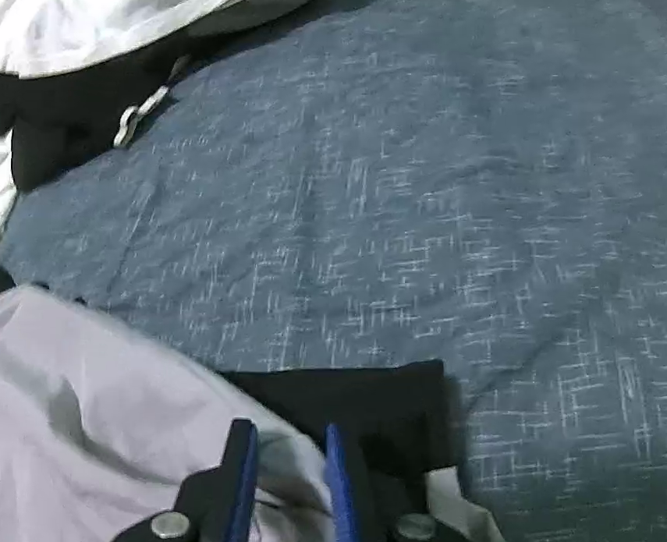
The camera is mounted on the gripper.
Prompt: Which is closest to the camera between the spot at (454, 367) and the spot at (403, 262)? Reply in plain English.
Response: That would be the spot at (454, 367).

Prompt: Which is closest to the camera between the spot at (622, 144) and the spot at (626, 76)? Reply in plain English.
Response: That would be the spot at (622, 144).

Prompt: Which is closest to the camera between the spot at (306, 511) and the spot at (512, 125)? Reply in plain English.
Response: That would be the spot at (306, 511).

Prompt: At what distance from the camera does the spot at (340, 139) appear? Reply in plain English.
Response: It's about 0.282 metres away.

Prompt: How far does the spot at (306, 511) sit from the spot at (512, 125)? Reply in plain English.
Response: It comes to 0.246 metres.

